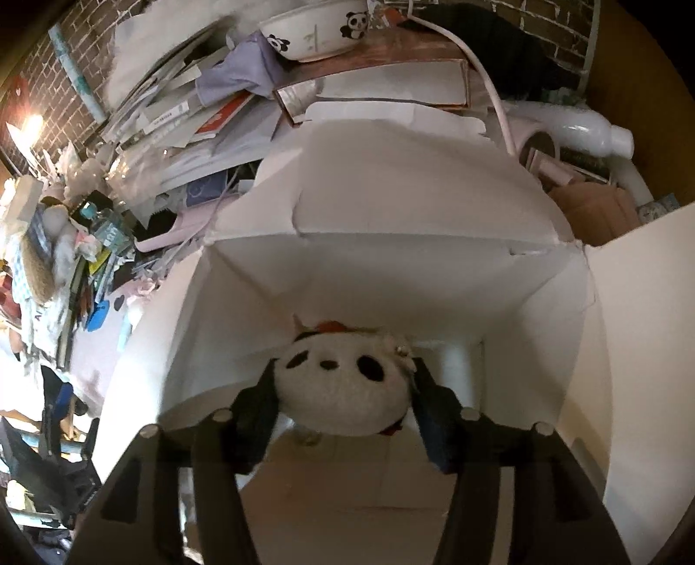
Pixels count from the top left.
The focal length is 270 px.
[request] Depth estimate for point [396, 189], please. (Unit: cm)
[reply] ~8.9 centimetres
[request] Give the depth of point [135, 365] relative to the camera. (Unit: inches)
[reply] ~3.4 inches
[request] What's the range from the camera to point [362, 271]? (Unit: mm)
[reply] ~105 millimetres
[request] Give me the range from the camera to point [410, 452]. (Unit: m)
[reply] ~0.170 metres
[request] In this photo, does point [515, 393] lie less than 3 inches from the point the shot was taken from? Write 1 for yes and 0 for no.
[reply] 0
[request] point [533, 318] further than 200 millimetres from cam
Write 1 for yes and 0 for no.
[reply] 0
